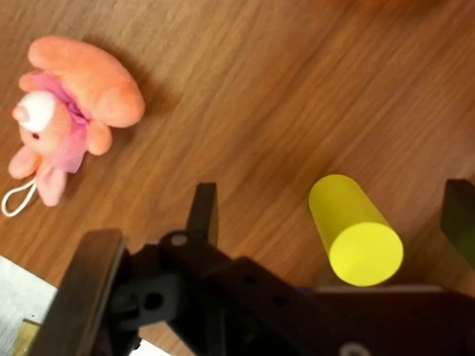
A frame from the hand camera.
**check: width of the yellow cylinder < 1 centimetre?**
no

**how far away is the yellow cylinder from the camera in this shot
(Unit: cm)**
16.4 centimetres

